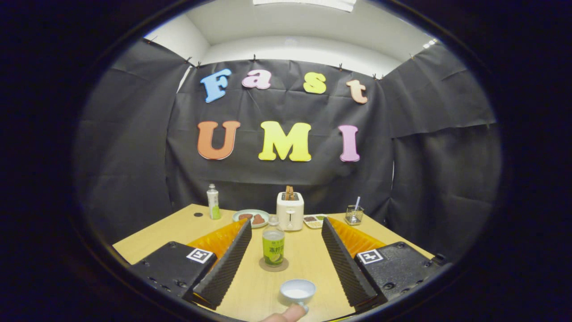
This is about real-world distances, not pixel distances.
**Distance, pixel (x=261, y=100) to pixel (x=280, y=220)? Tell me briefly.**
Pixel (x=261, y=100) and pixel (x=280, y=220) sit about 86.3cm from each other.

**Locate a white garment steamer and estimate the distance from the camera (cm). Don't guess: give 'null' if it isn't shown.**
null

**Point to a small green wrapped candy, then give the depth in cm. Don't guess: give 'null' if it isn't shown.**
null

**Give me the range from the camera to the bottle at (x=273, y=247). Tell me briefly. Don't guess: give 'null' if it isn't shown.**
The camera is separated from the bottle at (x=273, y=247) by 33.0cm.

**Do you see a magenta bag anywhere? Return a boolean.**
False

